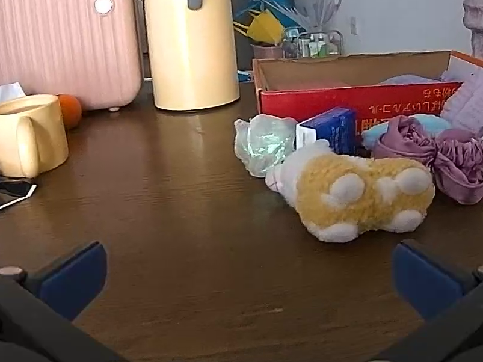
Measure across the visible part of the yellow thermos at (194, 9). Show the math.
Real size: about 13.2 cm
Edge pixels: (144, 14), (231, 6)
Apparent size = sqrt((231 - 144)^2 + (14 - 6)^2) = 87 px
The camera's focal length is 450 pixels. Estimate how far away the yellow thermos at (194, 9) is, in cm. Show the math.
Depth = focal length * real size / apparent size = 450 * 13.2 / 87 = 68.3 cm
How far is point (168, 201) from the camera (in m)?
0.391
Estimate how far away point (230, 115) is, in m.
0.635
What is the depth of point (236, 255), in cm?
30.4
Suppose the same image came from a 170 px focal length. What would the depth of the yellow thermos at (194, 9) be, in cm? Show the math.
Depth = focal length * real size / apparent size = 170 * 13.2 / 87 = 25.8 cm
